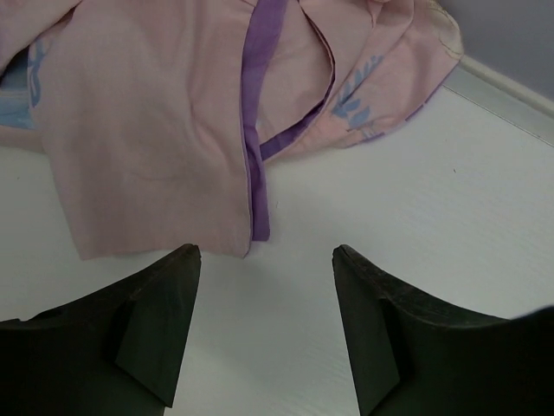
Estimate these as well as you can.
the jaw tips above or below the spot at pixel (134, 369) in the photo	above
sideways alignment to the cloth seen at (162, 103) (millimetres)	59 to the left
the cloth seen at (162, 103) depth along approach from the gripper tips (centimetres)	8
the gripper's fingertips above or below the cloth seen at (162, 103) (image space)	below
